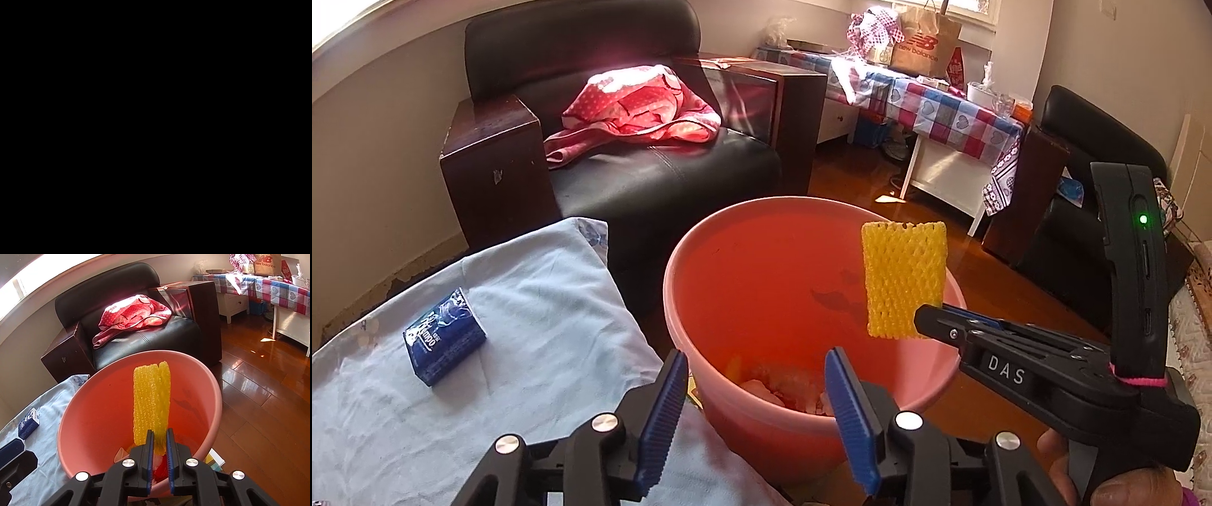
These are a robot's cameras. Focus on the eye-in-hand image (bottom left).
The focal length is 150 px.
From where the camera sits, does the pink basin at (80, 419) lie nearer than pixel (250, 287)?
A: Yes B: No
A: Yes
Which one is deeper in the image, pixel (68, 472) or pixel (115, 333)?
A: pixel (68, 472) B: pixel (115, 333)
B: pixel (115, 333)
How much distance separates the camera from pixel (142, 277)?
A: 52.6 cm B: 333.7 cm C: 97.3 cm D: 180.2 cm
C: 97.3 cm
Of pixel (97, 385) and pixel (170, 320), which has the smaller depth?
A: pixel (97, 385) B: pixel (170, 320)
A: pixel (97, 385)
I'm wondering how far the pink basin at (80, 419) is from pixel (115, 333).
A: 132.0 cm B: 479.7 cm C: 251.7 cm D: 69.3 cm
D: 69.3 cm
